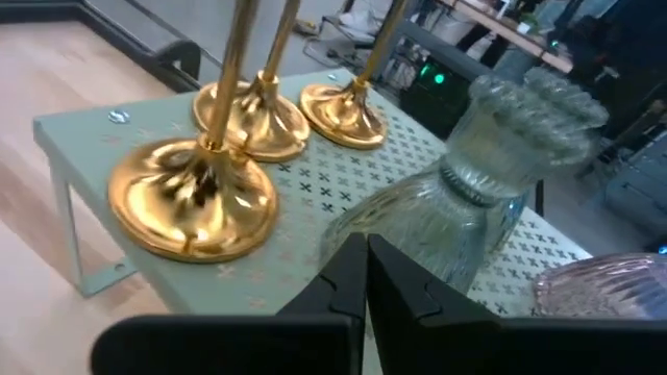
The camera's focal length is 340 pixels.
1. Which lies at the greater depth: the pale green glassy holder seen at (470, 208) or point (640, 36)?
point (640, 36)
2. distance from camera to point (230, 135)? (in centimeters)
16.8cm
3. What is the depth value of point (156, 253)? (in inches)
4.7in
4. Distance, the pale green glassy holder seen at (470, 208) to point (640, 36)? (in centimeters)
450.4cm
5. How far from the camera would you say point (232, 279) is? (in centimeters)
12.5cm
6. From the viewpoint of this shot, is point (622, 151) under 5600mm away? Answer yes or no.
yes
